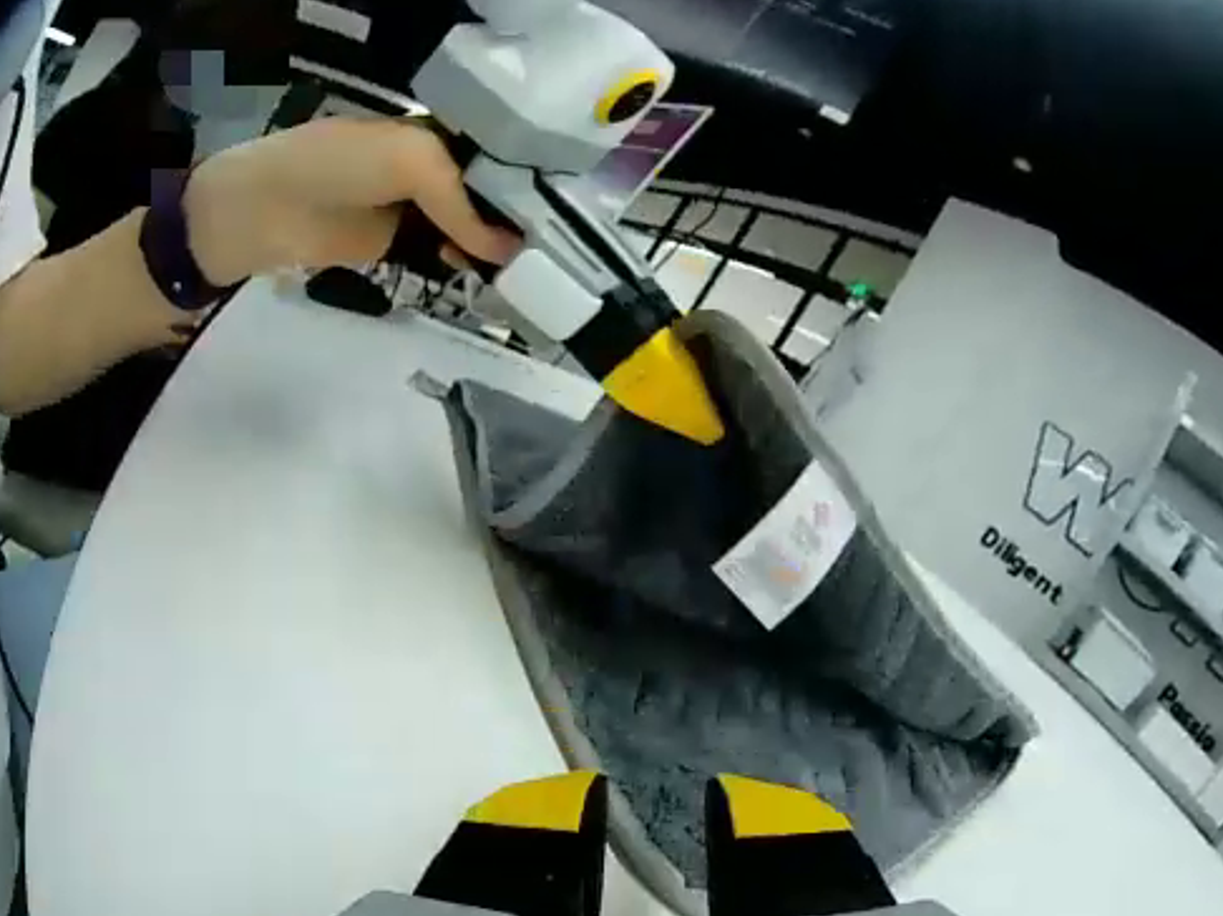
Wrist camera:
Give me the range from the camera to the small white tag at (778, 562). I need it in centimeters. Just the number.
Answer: 17.1
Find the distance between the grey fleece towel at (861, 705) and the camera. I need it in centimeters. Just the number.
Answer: 23.9
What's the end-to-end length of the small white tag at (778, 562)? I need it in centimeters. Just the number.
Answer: 4.8
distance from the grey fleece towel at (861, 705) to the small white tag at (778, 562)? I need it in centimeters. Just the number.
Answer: 12.1
